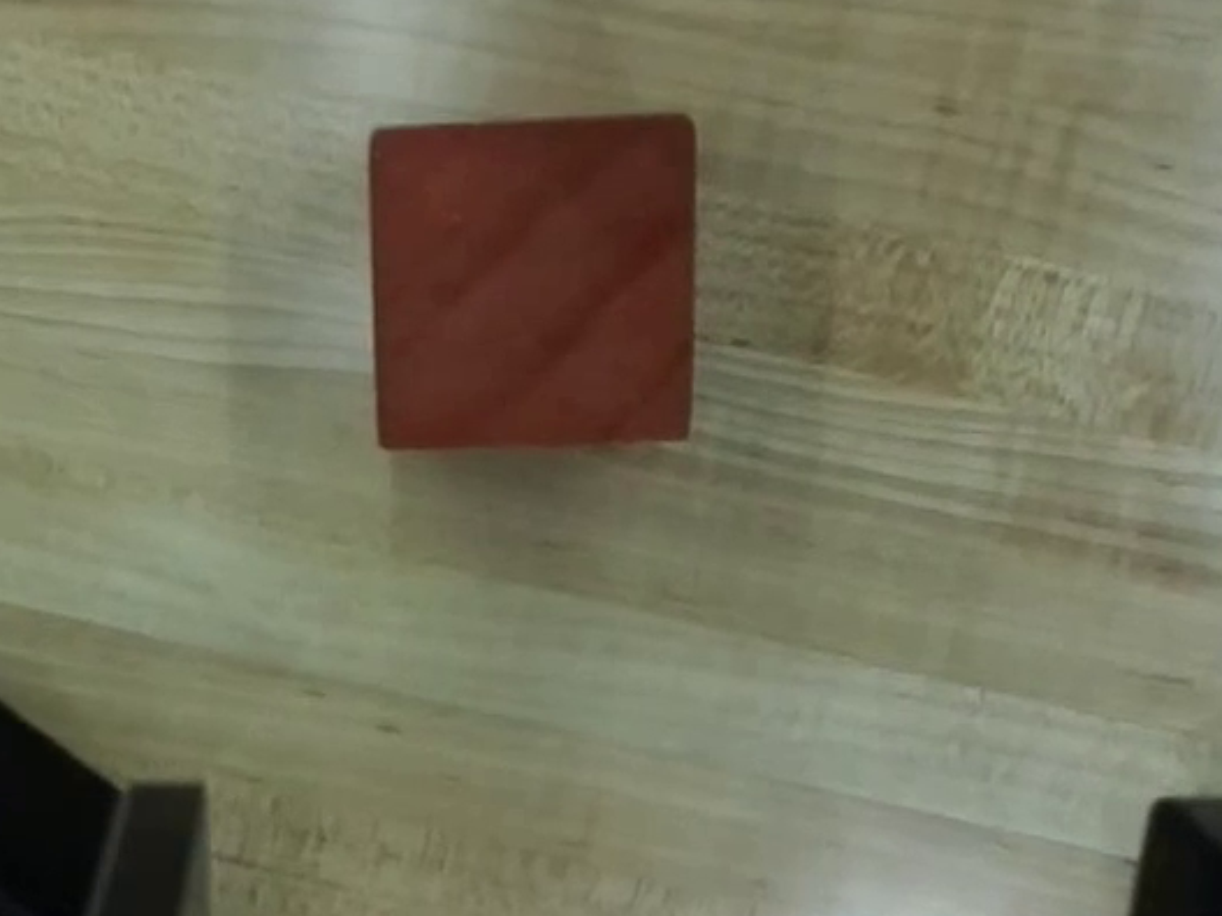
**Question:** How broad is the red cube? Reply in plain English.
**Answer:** I'd say 4.8 cm.

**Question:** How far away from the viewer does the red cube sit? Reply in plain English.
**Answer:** 25.5 cm, roughly.

